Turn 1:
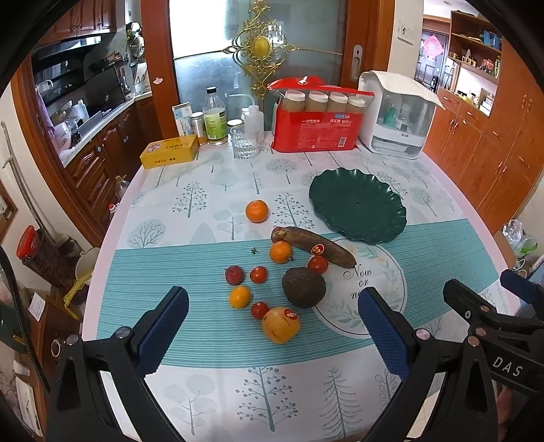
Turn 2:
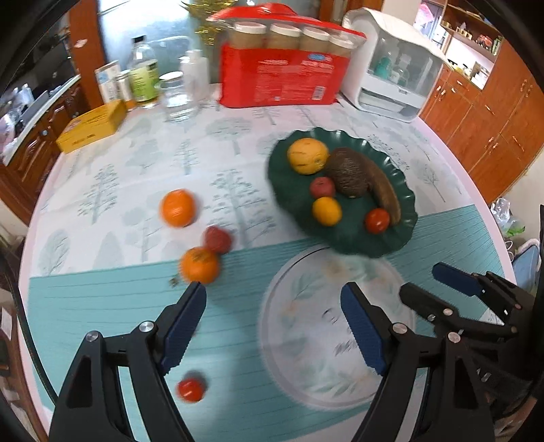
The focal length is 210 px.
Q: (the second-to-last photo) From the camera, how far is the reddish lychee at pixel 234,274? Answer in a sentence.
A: It's about 0.326m away.
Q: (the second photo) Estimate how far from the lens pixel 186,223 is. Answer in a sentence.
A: Its depth is about 0.234m.
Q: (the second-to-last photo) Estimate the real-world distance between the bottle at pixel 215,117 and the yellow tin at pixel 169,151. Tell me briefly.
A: About 0.177m apart.
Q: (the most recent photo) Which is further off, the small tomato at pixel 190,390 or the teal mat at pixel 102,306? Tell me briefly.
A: The teal mat, I'd say.
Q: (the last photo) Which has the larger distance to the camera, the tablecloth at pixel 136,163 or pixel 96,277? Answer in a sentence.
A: The tablecloth at pixel 136,163 is deeper.
